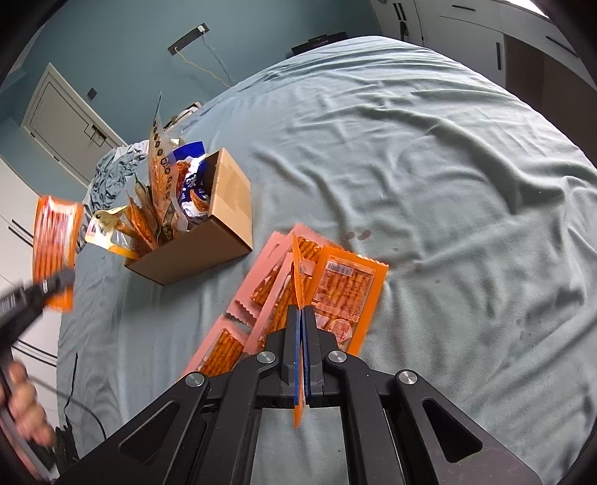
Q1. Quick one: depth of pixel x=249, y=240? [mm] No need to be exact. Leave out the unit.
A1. 270

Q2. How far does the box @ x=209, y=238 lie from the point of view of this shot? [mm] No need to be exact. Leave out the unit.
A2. 238

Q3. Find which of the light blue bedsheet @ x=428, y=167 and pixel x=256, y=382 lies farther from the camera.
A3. light blue bedsheet @ x=428, y=167

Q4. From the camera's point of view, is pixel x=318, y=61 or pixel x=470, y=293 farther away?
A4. pixel x=318, y=61

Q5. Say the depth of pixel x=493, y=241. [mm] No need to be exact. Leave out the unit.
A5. 159

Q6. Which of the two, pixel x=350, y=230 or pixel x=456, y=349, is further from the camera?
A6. pixel x=350, y=230

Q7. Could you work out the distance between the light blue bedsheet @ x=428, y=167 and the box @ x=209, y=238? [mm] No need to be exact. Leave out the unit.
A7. 262

